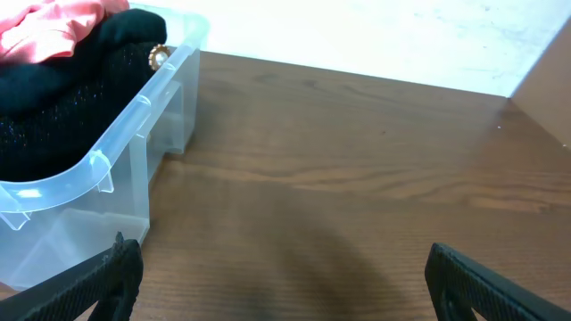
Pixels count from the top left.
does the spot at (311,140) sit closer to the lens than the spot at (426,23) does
yes

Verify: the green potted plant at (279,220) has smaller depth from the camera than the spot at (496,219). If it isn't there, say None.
None

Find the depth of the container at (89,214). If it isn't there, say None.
18.7 centimetres

